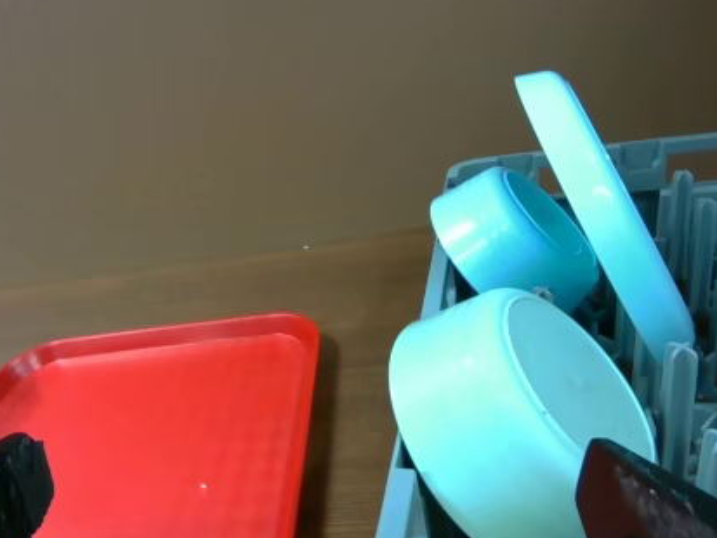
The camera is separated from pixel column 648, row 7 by 53 cm.
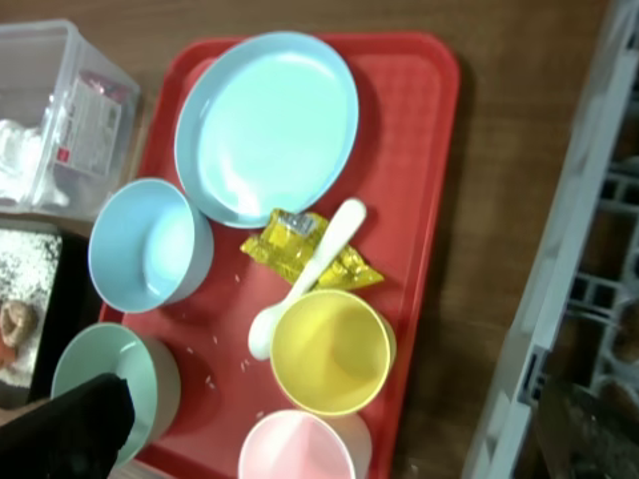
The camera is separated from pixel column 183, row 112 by 42 cm.
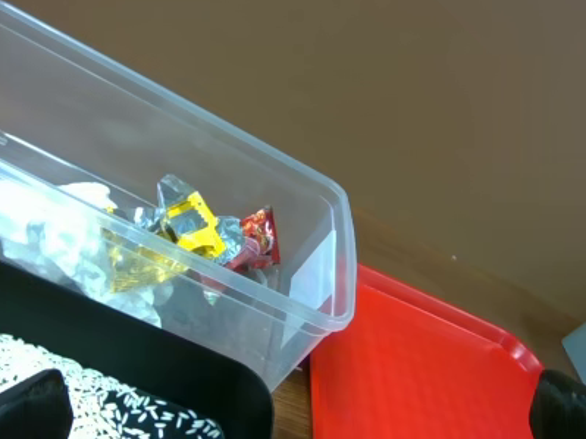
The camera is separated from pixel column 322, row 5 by 53 cm.
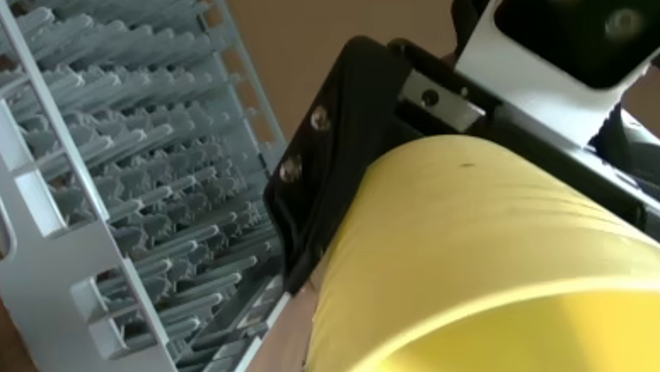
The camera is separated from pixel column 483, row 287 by 7 cm.
